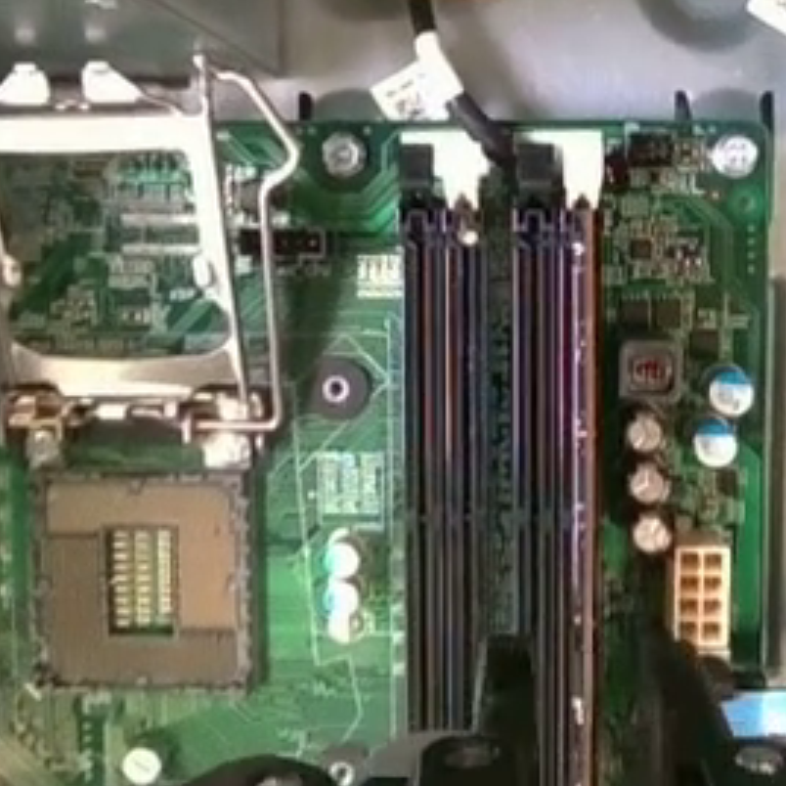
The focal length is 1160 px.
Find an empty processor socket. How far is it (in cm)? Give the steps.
Pixel: (133, 570)
Opposite edges: (42, 582), (247, 582)
Size in the image = 247 - 42 = 205 px
Physical size ~ 3.9 cm
Distance = focal length * physical size / size in the image = 1160 * 3.9 / 205 = 22.1 cm
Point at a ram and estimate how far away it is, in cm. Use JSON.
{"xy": [579, 479], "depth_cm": 20.7}
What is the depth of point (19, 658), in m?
0.221
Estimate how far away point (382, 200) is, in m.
0.214
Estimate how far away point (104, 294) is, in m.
0.216
